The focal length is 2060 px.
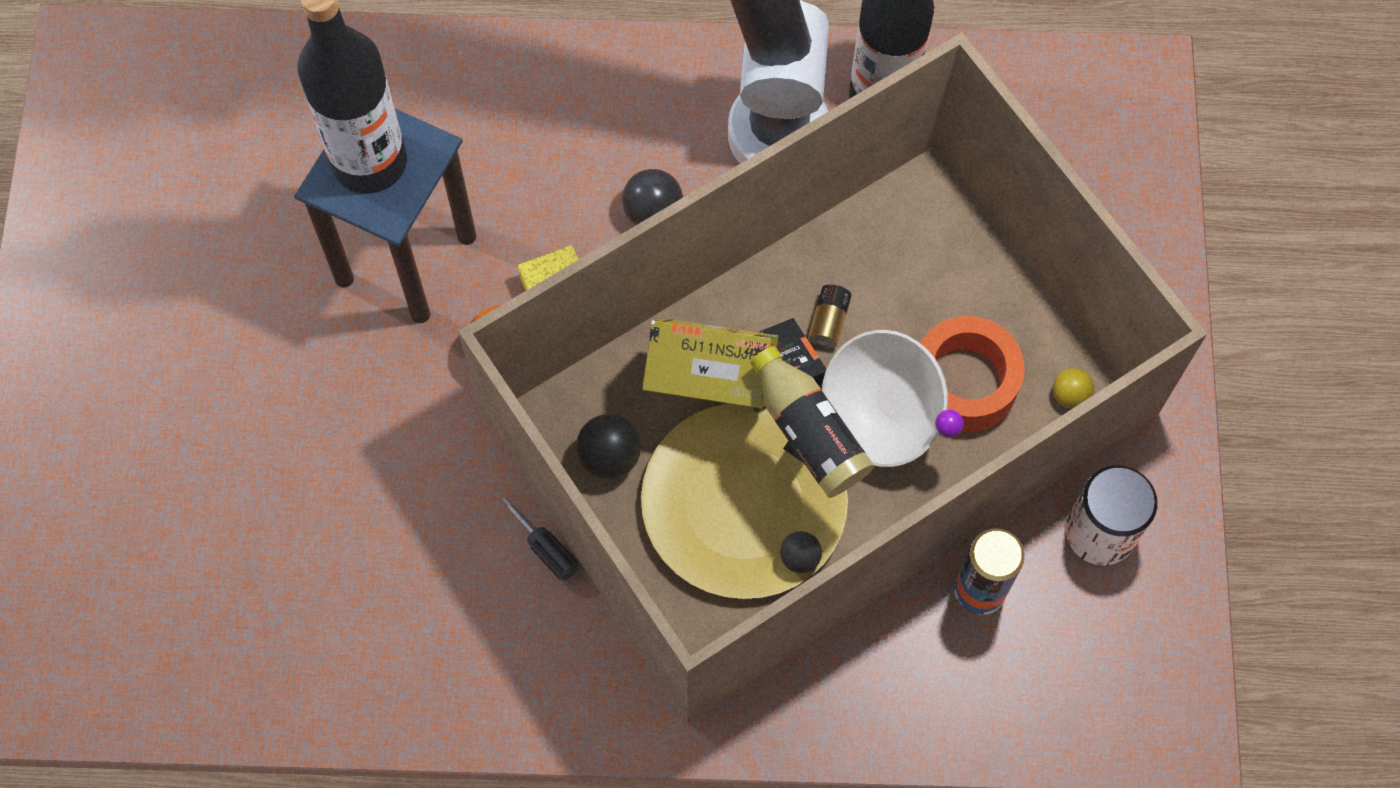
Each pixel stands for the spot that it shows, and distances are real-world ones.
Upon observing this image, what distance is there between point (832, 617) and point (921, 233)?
1.515 ft

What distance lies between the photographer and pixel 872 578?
6.600ft

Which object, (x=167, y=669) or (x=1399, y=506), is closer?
(x=167, y=669)

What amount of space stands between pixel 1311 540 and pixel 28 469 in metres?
1.785

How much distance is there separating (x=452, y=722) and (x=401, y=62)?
0.761 m

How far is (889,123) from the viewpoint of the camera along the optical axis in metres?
2.164

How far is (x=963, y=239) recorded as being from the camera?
225.9 centimetres

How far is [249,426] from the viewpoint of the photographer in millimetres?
2179

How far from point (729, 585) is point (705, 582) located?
2.5 centimetres

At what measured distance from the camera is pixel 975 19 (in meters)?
3.280

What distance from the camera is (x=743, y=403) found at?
2064mm

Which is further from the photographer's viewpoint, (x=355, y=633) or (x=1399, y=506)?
(x=1399, y=506)

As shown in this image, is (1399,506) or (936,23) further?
(936,23)

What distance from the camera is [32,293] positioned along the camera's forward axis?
223.3 centimetres

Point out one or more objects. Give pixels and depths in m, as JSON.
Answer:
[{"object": "ball", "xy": [608, 446], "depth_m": 2.101}, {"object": "bottle", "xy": [350, 101], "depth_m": 1.871}]

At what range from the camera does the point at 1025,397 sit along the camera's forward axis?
2.192 meters

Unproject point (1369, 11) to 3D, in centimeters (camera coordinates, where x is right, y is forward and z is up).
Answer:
(106.8, 328.9, 61.0)

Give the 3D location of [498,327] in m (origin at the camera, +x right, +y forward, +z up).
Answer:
(-0.196, 2.004, 0.065)
